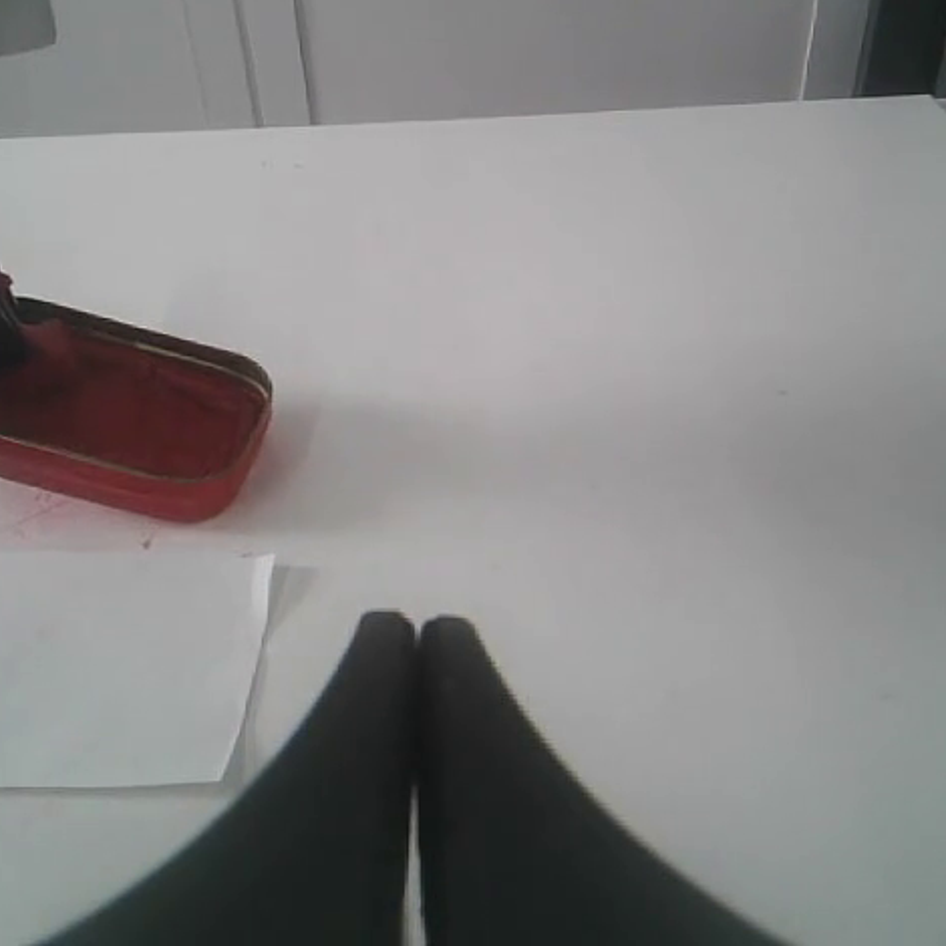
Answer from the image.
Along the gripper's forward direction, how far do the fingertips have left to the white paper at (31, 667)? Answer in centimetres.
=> 18.7 centimetres
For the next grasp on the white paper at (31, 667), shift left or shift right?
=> left
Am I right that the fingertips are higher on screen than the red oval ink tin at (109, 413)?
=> no
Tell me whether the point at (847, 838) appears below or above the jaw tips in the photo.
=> below
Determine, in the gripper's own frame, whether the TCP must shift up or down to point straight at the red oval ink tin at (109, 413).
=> down
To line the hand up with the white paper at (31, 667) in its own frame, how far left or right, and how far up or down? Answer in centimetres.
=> left 12.8 centimetres, down 12.3 centimetres
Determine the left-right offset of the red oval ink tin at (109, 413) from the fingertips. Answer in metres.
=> left 0.120 metres
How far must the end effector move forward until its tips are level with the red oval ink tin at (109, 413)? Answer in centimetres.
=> 27.6 centimetres
